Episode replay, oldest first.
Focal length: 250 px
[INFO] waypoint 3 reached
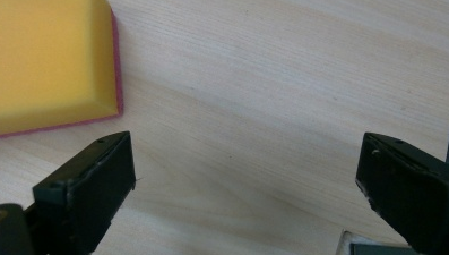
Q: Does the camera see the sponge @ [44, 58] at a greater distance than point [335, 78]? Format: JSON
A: {"answer": false}
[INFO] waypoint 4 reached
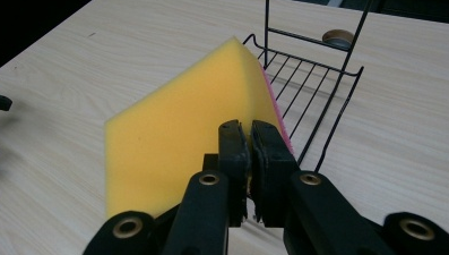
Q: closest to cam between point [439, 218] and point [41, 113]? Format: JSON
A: {"answer": "point [439, 218]"}
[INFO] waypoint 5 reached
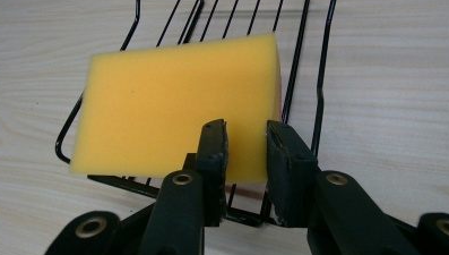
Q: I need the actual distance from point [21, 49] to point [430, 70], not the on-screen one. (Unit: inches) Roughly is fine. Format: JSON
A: {"answer_in": 16}
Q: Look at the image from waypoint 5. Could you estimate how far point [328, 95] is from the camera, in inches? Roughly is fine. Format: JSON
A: {"answer_in": 7}
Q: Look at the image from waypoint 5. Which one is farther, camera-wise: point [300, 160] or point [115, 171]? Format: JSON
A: {"answer": "point [115, 171]"}
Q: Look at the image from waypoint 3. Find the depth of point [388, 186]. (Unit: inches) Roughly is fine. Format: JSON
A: {"answer_in": 3}
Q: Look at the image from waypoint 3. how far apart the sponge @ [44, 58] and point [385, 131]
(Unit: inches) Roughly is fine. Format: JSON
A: {"answer_in": 7}
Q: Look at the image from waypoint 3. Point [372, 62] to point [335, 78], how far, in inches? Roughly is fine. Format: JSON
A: {"answer_in": 1}
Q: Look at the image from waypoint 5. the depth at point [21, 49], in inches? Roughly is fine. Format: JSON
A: {"answer_in": 12}
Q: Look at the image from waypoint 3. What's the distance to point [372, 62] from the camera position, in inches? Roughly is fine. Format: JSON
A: {"answer_in": 6}
